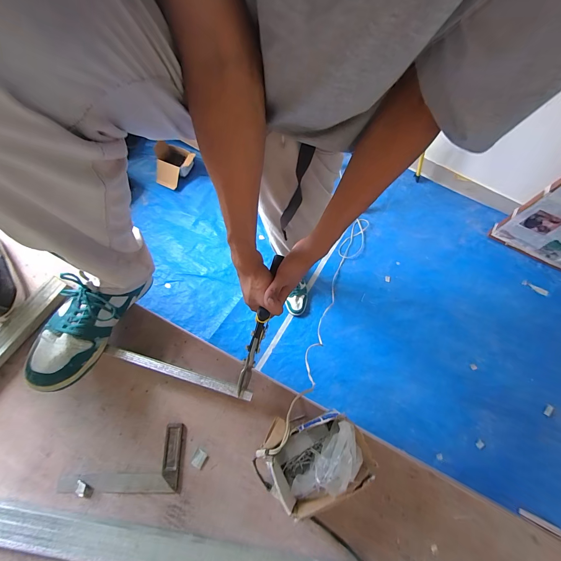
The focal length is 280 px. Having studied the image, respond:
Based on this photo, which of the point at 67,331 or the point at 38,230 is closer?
the point at 38,230

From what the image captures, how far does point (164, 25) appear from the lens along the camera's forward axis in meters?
0.25

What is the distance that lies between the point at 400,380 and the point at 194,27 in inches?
49.54

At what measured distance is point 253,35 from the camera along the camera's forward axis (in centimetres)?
27.1

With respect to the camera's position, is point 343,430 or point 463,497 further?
point 463,497

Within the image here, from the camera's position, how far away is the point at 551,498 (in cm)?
107.3

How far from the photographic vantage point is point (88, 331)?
46.8cm

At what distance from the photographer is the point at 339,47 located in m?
0.23

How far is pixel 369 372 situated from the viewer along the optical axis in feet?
3.94

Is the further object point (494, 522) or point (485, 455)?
point (485, 455)

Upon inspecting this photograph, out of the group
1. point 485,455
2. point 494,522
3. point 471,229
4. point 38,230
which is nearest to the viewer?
point 38,230

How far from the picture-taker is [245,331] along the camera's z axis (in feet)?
4.19

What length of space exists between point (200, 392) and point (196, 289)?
876 millimetres

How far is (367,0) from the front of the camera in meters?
0.19

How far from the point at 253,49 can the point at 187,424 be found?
0.55 meters

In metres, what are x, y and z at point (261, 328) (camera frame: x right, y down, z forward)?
(-0.032, 0.080, 0.478)

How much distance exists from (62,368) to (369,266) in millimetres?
1265

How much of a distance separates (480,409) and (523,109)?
1.26 metres

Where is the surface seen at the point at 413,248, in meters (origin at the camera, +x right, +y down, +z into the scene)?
(0.667, -0.163, 1.426)

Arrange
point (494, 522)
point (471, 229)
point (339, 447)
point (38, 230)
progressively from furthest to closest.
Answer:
point (471, 229) → point (494, 522) → point (339, 447) → point (38, 230)

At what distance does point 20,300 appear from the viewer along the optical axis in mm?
569

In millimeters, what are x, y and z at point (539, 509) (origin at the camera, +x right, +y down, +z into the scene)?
(962, 850, 1053)

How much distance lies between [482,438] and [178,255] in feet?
4.96
